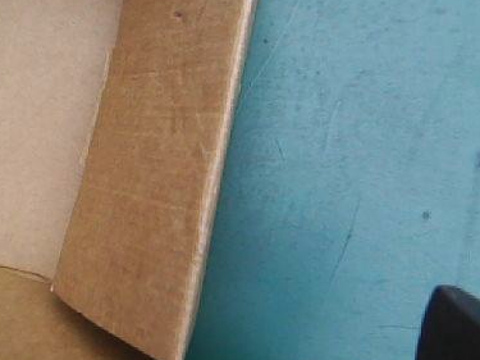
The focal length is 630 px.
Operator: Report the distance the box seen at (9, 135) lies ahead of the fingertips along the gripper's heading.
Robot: 8.6 inches
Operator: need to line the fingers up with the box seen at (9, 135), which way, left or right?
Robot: left
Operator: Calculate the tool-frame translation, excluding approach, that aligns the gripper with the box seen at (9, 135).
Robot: left: 3.5 inches, down: 1.3 inches
